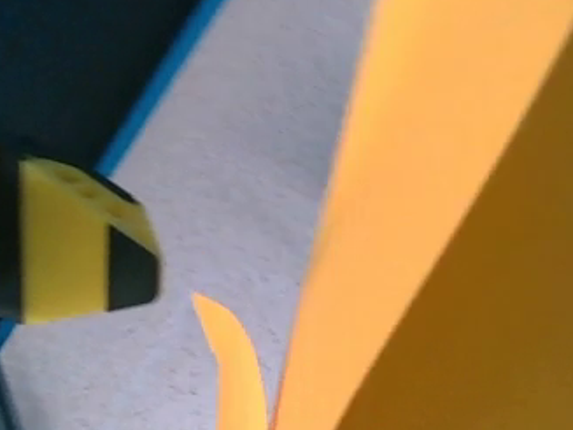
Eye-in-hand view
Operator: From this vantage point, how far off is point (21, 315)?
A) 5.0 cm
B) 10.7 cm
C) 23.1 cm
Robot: C
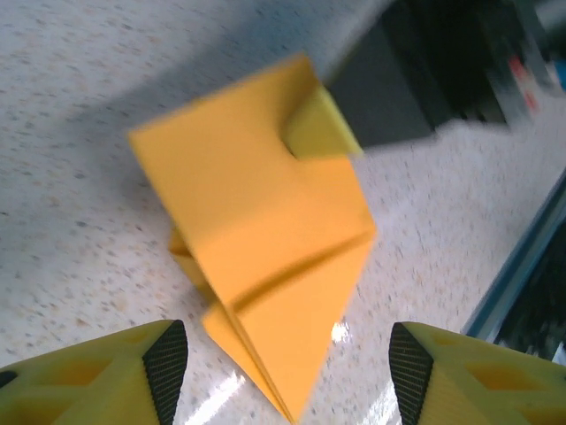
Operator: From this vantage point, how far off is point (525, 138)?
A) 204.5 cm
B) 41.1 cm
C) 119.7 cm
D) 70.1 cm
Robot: B
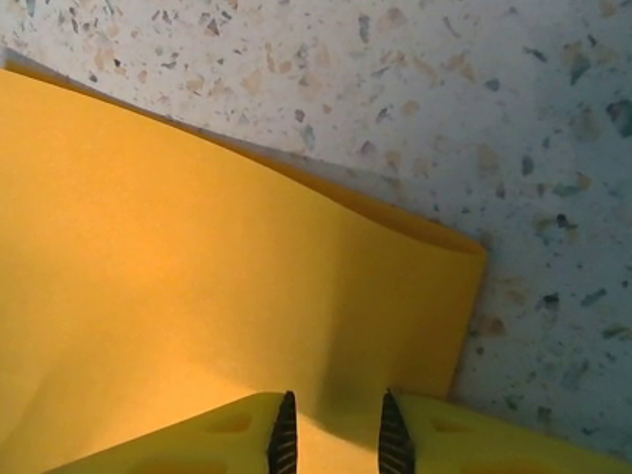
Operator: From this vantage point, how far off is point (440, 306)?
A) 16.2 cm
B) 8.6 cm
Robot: B
